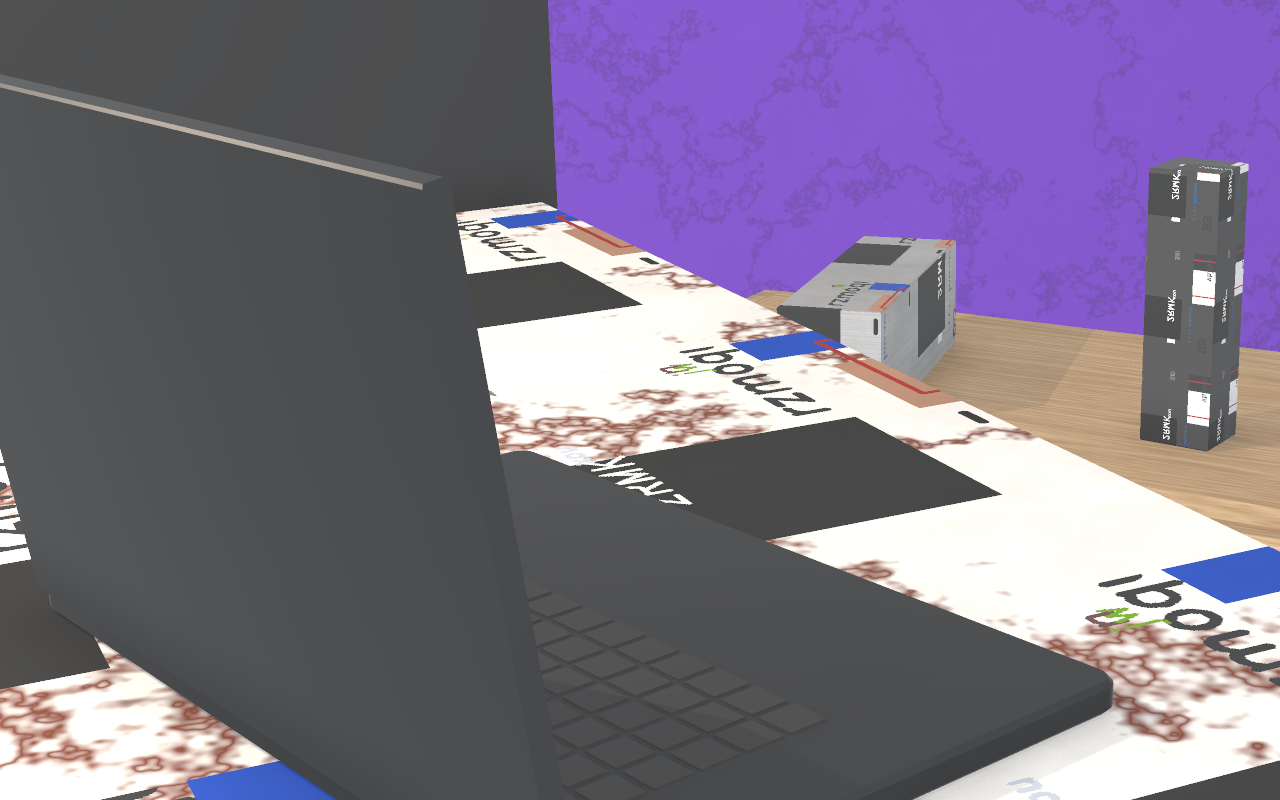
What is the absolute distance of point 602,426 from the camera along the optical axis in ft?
3.465

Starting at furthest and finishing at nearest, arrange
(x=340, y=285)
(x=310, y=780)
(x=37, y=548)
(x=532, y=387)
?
(x=532, y=387), (x=37, y=548), (x=310, y=780), (x=340, y=285)

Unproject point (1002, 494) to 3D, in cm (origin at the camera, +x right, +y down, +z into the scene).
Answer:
(15.9, 4.2, 94.2)

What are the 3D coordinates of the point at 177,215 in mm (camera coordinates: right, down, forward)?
(-135, -54, 624)

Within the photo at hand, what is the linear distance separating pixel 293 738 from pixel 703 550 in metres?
0.217

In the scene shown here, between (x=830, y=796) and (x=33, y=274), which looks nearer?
(x=830, y=796)

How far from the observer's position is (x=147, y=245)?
0.649 m

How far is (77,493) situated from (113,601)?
0.140 ft

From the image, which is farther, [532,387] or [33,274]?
[532,387]

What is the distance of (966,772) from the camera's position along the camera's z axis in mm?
685

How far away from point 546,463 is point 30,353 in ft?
0.891

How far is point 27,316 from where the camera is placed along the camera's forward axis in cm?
75.3

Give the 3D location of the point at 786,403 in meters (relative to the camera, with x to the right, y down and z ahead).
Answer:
(0.074, 0.002, 1.082)

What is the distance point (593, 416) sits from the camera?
107.2 cm

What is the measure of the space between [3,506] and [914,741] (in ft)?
1.566

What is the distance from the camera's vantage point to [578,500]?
3.011 ft

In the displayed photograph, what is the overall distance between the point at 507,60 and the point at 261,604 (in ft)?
3.025

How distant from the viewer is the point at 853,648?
758mm

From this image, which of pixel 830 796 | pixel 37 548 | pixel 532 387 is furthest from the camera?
pixel 532 387

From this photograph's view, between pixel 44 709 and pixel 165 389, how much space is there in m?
0.154

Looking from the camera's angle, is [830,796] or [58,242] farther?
[58,242]

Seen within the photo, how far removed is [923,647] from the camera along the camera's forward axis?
0.757 metres

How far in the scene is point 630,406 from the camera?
3.564 feet
